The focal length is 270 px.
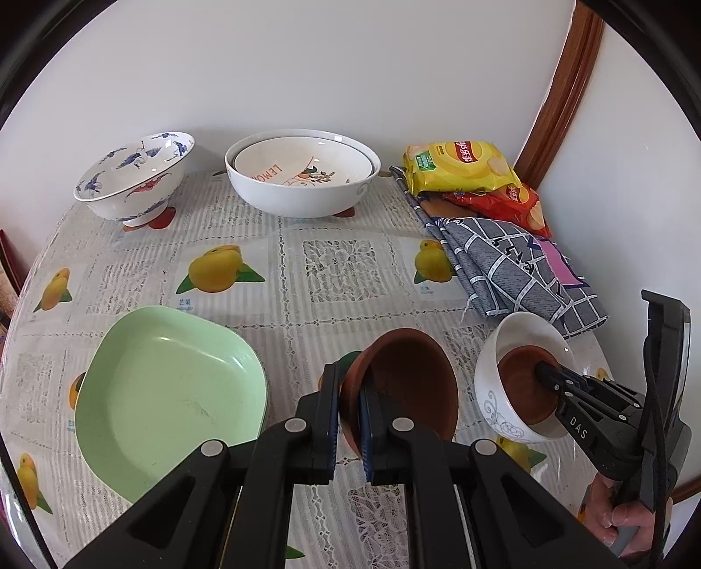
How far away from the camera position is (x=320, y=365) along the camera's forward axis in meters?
0.215

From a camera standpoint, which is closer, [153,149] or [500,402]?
[500,402]

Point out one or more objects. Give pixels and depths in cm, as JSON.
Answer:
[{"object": "brown bowl", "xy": [408, 385], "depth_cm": 12.9}, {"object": "blue-patterned white bowl", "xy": [132, 180], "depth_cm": 28.0}]

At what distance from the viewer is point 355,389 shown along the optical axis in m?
0.100

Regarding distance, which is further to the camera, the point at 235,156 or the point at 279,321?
the point at 235,156

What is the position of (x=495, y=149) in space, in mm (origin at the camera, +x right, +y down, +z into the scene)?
(242, -253, 336)

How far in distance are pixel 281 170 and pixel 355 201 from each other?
144mm

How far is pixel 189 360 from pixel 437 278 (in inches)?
10.57

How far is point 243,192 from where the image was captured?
26.3 cm

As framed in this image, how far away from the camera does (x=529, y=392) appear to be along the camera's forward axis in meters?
0.187

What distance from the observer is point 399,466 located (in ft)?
0.209

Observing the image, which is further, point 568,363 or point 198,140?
point 198,140

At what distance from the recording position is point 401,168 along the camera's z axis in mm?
425

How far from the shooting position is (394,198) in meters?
0.388

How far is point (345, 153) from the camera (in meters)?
0.351

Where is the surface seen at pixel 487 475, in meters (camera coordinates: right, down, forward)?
(0.036, 0.043, 0.051)

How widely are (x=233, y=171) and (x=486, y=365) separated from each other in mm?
304

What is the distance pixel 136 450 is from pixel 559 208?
791 mm
